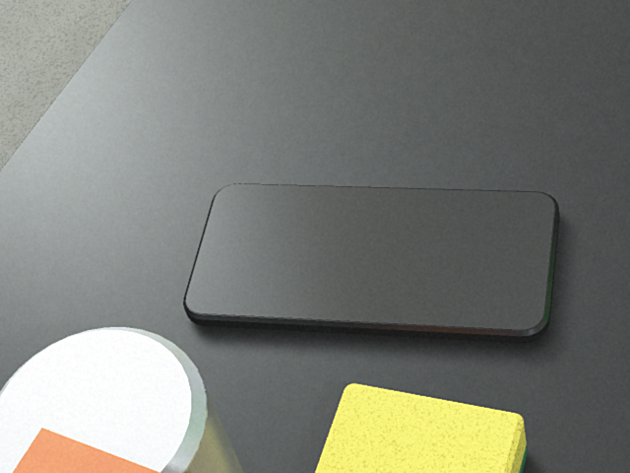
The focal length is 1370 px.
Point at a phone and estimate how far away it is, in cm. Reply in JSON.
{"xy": [377, 261], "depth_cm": 58.1}
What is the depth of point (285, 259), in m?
0.590
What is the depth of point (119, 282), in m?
0.610
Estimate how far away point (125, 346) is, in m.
0.448
